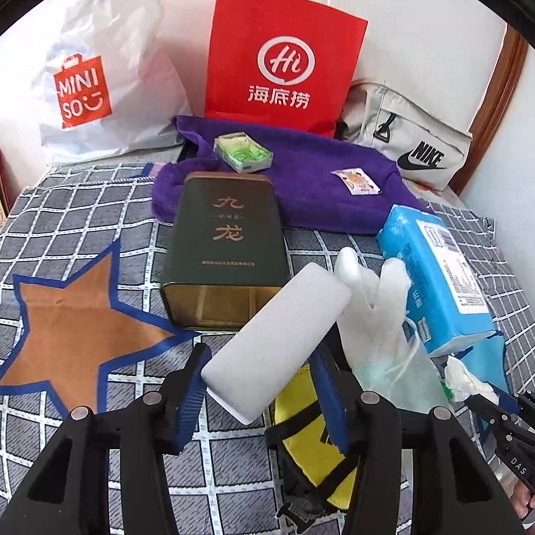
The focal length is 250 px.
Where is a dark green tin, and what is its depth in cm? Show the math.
Location: (227, 250)
Endpoints: (166, 250), (286, 253)
Size in the image = sqrt((286 - 166)^2 + (253 - 250)^2) = 120 px
True size: about 7.6 cm
Distance from the camera = focal length * true size / size in the image = 250 * 7.6 / 120 = 15.8 cm
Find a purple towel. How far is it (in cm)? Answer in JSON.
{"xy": [305, 184], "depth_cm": 31.9}
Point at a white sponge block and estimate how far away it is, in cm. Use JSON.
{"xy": [277, 341], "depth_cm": 11.2}
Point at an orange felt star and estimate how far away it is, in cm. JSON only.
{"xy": [74, 328], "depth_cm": 16.2}
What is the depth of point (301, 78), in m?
0.289
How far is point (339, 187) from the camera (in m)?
0.334
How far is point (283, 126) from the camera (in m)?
0.359
